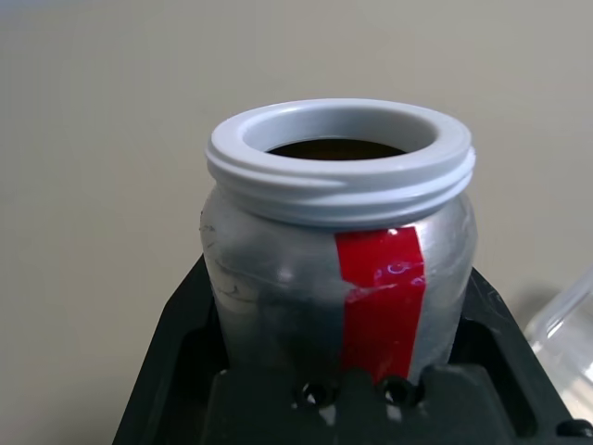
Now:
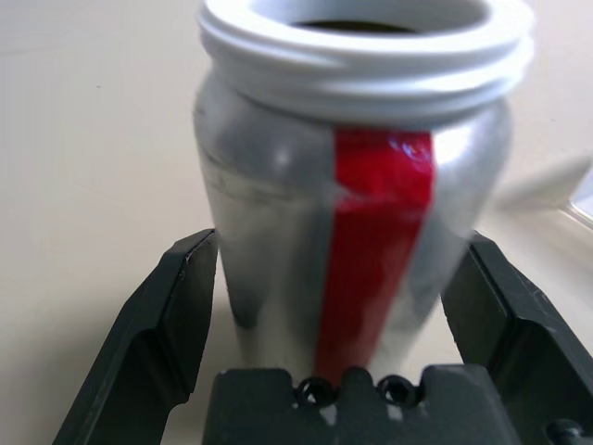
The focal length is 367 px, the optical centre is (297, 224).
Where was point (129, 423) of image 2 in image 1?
on the gripper
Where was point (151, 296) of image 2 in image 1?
on the gripper
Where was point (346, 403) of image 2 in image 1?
on the gripper
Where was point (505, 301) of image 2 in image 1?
on the gripper
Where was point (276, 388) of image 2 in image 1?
on the gripper
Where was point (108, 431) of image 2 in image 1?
on the gripper
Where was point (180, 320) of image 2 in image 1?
on the gripper
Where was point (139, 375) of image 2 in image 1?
on the gripper
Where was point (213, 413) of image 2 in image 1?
on the gripper
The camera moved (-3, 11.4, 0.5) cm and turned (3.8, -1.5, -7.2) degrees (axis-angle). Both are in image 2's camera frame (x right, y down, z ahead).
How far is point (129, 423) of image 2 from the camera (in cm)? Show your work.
Match in image 1: it moves with the camera, so can't triangulate
Depth by eye ~ 7.0 cm
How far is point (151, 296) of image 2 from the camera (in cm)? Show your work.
Match in image 1: it moves with the camera, so can't triangulate
Depth by eye ~ 8.5 cm
